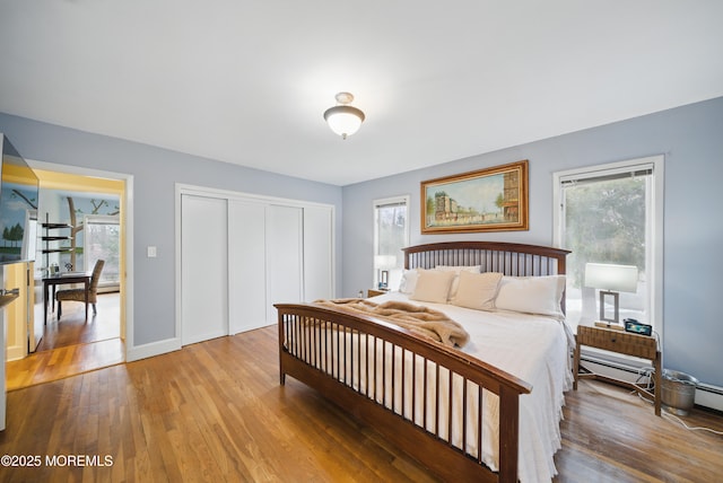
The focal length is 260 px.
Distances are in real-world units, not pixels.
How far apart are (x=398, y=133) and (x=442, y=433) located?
2.68 metres

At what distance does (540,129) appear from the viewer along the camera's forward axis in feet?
9.13

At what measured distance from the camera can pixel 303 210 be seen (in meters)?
4.89

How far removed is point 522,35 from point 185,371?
4.01m

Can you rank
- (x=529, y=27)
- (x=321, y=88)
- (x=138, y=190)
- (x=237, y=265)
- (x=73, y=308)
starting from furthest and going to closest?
(x=73, y=308), (x=237, y=265), (x=138, y=190), (x=321, y=88), (x=529, y=27)

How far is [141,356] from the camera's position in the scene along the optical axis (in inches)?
121

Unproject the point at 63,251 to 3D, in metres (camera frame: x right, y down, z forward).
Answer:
(-6.79, 0.22, 6.02)

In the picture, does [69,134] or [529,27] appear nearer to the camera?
[529,27]

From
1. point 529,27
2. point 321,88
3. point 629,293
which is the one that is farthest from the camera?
point 629,293

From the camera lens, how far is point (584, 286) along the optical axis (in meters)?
2.81

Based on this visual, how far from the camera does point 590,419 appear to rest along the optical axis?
2.07 metres

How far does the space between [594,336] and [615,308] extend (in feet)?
1.58

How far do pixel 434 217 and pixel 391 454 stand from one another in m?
3.02

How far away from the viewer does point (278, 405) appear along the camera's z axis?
2211 mm

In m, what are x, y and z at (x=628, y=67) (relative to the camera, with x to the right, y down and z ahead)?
(1.85, -1.21, 1.82)

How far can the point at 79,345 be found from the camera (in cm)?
341

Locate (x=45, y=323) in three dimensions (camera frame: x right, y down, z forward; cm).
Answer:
(-506, 131, 422)

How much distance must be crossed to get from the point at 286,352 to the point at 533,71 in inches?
121

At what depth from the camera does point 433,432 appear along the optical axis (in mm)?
1454

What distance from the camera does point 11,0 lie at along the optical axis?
52.2 inches

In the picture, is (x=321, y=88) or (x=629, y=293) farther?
(x=629, y=293)

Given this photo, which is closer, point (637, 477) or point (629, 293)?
point (637, 477)

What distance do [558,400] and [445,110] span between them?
7.93ft
